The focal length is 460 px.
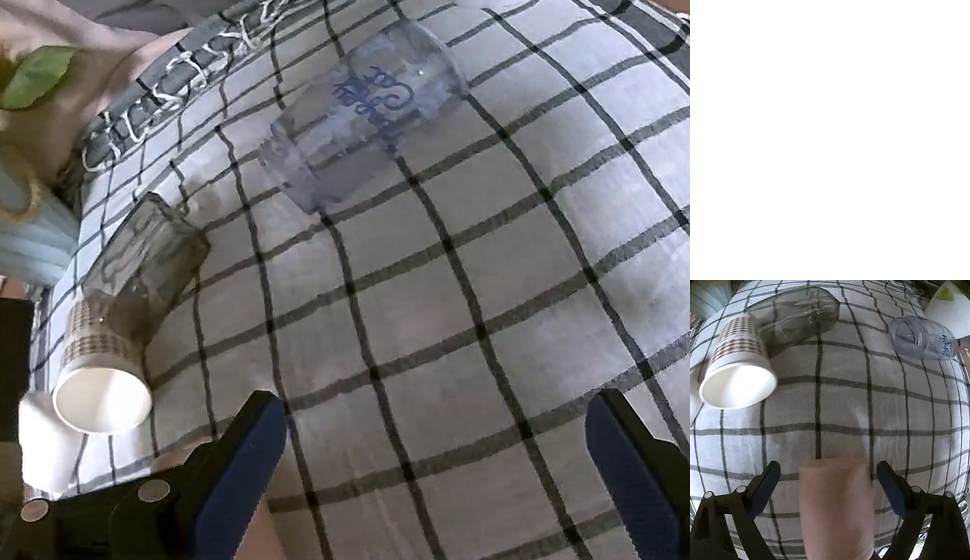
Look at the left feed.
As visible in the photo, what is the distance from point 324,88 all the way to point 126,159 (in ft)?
1.160

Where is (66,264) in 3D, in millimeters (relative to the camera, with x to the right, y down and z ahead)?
(-331, -16, 471)

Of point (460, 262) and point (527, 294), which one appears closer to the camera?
point (527, 294)

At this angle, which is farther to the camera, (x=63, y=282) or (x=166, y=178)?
(x=63, y=282)

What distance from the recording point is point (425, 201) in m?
0.259

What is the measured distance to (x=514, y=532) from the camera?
16.6 cm

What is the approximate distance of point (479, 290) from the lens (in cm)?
22.0

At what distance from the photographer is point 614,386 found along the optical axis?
0.169m

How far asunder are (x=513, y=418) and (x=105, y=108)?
542 millimetres

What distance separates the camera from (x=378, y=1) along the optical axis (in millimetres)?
382

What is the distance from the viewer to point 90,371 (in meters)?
0.261

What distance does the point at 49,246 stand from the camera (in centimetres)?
44.7

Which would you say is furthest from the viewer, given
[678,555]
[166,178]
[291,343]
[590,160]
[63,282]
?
[63,282]

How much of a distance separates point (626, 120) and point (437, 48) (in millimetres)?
115

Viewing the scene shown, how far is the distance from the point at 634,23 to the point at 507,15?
0.325 feet

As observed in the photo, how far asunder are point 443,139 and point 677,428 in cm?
20.8

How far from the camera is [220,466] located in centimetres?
8.7

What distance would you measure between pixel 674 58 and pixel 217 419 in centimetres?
36.6

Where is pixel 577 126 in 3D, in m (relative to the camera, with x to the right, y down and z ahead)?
(0.129, -0.089, 0.228)

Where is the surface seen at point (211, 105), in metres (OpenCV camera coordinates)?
(-0.142, -0.175, 0.436)

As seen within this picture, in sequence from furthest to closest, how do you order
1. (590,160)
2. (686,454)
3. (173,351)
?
(173,351) > (590,160) > (686,454)

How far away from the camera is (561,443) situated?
0.172 meters

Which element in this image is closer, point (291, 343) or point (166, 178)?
point (291, 343)
